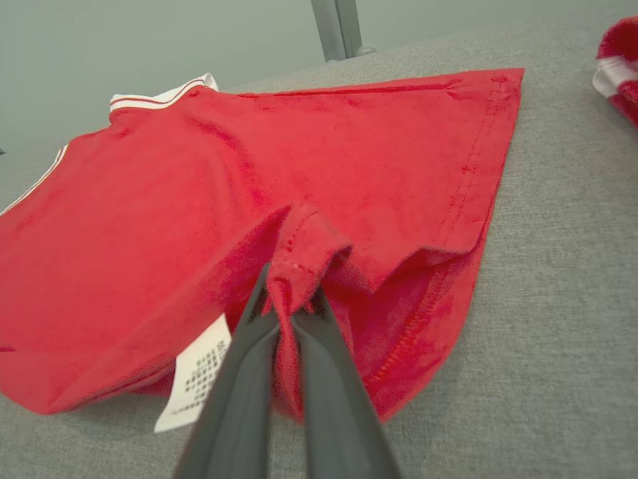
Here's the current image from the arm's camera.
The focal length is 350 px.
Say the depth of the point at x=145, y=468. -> Roughly 139 millimeters.
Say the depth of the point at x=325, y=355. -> Roughly 67 millimeters.
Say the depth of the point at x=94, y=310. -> Roughly 193 millimeters.
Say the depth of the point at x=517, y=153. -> Roughly 195 millimeters.
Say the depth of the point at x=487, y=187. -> Roughly 181 millimeters.
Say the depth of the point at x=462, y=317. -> Roughly 143 millimeters.
